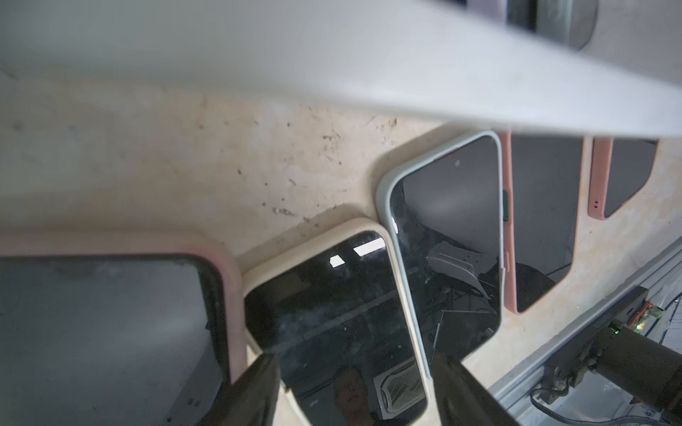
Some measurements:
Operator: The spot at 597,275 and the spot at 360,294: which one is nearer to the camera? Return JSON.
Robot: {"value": "spot at 360,294"}
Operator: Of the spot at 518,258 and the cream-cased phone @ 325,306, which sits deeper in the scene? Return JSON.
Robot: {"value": "spot at 518,258"}
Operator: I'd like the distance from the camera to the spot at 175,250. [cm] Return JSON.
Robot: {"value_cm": 8.0}
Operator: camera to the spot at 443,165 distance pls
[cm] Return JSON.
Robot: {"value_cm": 11.6}
